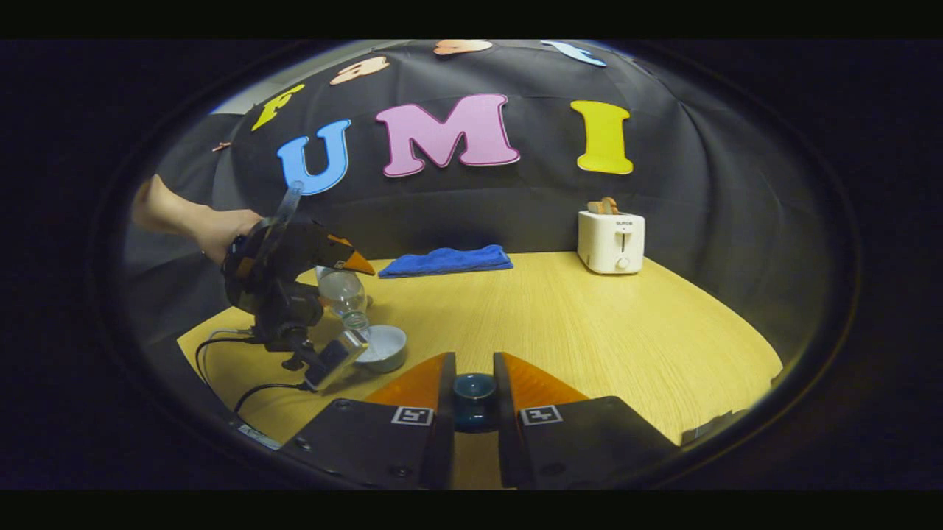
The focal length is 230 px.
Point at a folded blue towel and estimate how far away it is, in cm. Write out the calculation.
Pixel: (446, 260)
Edge pixels: (387, 265), (508, 256)
Span in pixels = sqrt((508 - 387)**2 + (265 - 256)**2) = 121 px
Real span ~ 36.1 cm
Depth = focal length * real span / span in pixels = 230 * 36.1 / 121 = 68.6 cm
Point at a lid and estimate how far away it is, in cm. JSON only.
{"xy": [474, 397], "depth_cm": 9.3}
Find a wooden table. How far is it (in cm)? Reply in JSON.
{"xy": [589, 331], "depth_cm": 30.3}
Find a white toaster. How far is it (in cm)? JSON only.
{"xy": [611, 241], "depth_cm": 44.6}
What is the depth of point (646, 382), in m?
0.179
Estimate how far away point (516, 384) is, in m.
0.098
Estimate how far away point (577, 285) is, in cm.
46.1
